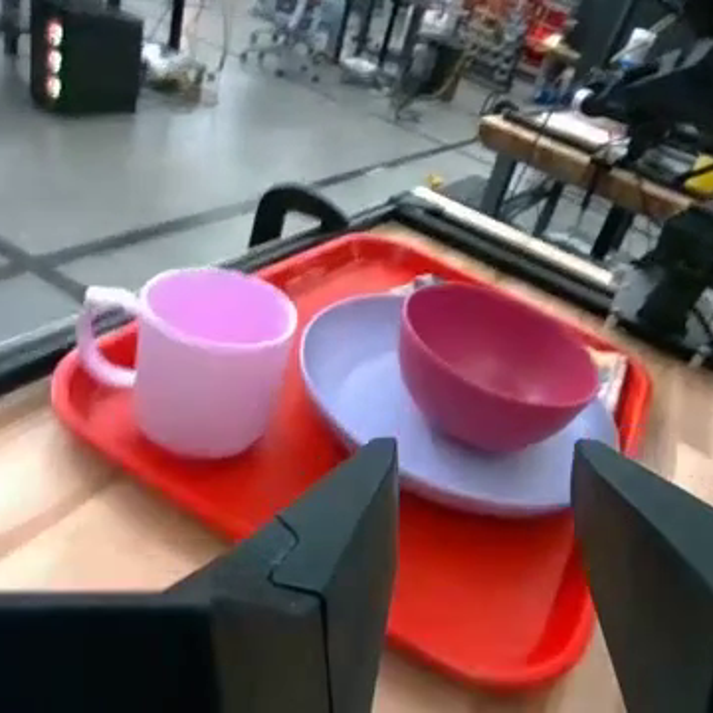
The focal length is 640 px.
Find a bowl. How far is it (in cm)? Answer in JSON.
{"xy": [482, 329], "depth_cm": 51.6}
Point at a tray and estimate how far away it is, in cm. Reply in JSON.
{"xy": [492, 616], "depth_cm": 35.7}
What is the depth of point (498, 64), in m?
5.593
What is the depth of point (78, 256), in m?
2.197
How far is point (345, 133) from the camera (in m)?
4.474
